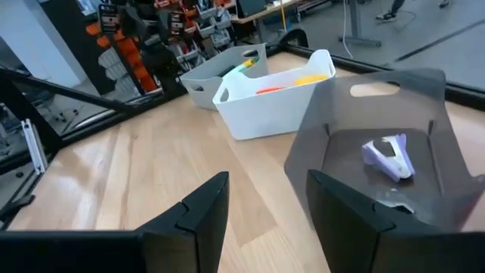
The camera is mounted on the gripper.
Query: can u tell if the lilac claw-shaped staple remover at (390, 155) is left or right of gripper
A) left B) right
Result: B
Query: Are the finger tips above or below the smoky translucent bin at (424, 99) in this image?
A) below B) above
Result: A
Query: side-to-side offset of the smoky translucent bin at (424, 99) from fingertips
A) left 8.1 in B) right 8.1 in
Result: B
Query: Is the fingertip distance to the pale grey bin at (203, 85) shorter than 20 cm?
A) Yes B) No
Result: B
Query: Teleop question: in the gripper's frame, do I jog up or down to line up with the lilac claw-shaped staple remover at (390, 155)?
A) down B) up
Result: A
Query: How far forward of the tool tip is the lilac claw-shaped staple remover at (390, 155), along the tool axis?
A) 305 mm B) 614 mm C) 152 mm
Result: C
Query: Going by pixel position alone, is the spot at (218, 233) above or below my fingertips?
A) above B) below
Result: B
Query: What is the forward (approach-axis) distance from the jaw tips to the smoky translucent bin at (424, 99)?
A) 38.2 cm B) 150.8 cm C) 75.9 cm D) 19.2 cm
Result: D
